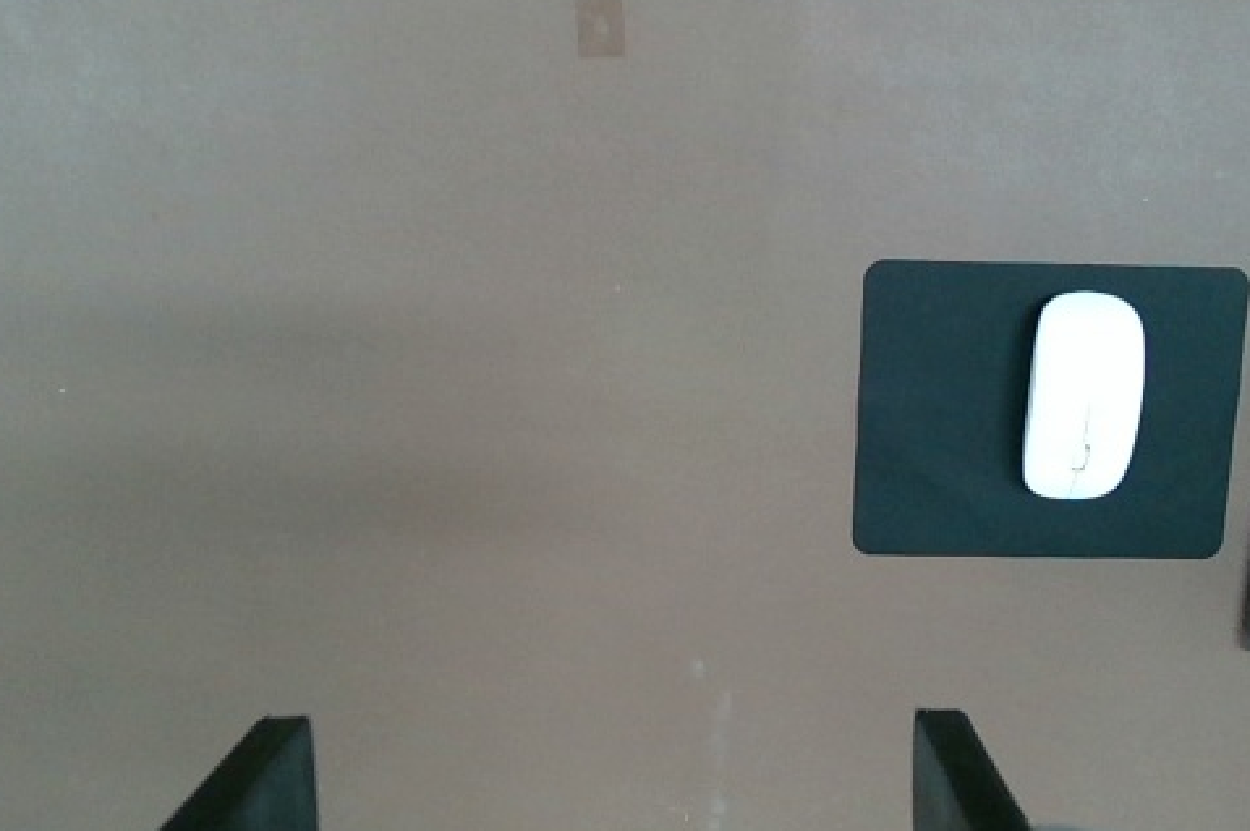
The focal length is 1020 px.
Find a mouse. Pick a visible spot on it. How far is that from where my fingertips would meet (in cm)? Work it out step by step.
Where the fingertips would meet: at (619, 731), depth ≈ 16.4 cm
Mouse: at (1089, 335), depth ≈ 53.8 cm
Forward = object depth - fingertip depth = 53.8 - 16.4 = 37.4 cm
Right of the fingertips ≈ 22.7 cm
Down from the fingertips ≈ -6.9 cm
Distance = √(forward² + right² + down²) = √(37.4² + 22.7² + (-6.9)²) = 44.3 cm
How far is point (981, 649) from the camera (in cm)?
57.1
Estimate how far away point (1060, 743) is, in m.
0.581
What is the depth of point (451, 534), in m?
0.555
